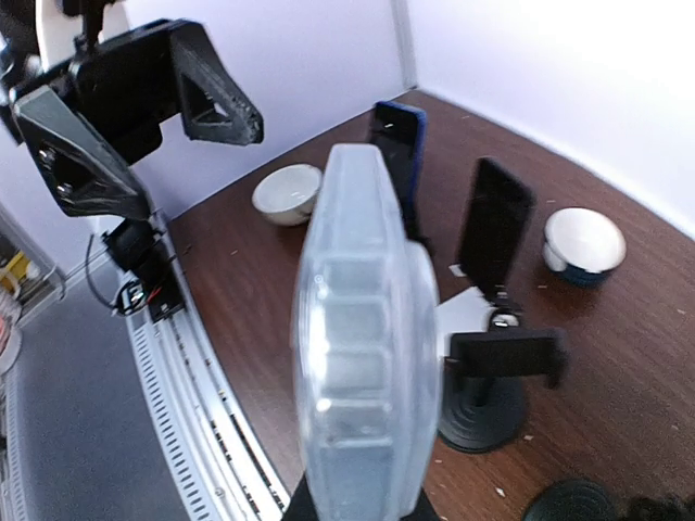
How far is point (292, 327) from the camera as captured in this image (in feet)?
1.627

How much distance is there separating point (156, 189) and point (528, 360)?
73.7 centimetres

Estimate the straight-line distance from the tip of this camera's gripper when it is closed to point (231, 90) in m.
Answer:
0.149

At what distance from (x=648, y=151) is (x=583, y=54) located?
0.662ft

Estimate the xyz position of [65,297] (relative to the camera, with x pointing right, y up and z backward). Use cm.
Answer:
(-62.9, -8.8, -63.4)

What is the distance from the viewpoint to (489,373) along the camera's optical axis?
22.0 centimetres

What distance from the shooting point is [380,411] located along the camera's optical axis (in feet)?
0.143

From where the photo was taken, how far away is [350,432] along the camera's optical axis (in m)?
0.043

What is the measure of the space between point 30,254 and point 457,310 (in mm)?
844

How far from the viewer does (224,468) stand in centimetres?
37.7

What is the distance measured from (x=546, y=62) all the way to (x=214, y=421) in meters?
0.809

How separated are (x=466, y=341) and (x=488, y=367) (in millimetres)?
26

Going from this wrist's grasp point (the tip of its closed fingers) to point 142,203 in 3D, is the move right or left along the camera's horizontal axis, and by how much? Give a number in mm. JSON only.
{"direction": "left", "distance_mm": 85}

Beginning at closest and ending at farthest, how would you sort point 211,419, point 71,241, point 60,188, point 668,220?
point 60,188, point 211,419, point 668,220, point 71,241

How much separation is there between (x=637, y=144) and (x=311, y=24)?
698 mm

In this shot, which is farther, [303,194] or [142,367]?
[303,194]

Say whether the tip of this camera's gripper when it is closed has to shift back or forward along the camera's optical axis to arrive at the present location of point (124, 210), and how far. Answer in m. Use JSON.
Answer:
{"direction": "forward", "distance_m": 0.040}

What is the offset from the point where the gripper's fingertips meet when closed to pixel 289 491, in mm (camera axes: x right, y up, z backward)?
(-73, -206, -260)

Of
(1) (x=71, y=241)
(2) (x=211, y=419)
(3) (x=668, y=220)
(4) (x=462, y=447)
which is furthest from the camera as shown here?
(1) (x=71, y=241)

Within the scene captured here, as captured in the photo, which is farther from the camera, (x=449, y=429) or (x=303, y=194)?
(x=303, y=194)

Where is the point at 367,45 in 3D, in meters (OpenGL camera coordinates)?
(0.036, 0.524, -0.805)

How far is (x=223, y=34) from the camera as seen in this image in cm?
60.3

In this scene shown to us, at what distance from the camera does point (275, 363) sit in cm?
46.6

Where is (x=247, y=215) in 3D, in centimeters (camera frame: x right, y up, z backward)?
(-20.0, 8.0, -67.5)

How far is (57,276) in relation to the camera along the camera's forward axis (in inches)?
25.38

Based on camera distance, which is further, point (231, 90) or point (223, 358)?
point (223, 358)

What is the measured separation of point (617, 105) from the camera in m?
0.484
